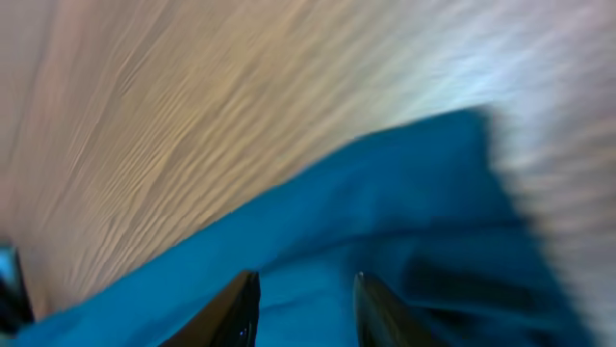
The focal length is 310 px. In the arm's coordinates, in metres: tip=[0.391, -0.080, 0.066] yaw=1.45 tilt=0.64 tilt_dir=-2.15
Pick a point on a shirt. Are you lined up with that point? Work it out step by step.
Shirt: at (386, 201)
Spot straight below the gripper: (388, 223)
Error right in the picture ≈ -0.002 m
Error up in the picture ≈ 0.011 m
Picture right, in the arm's axes = (cos(yaw), sin(yaw)) = (cos(1.45), sin(1.45)) = (0.121, 0.993)
Picture up, in the arm's axes = (-sin(yaw), cos(yaw)) = (-0.993, 0.121)
Move = error right × picture right + error up × picture up = -0.002 × (0.121, 0.993) + 0.011 × (-0.993, 0.121) = (-0.011, -0.001) m
Goal = tip + move = (0.391, -0.080) + (-0.011, -0.001) = (0.380, -0.081) m
Distance to move = √((-0.011)² + (-0.001)²) = 0.011 m
Lined up (within 0.02 m)? 0.011 < 0.02, so yes
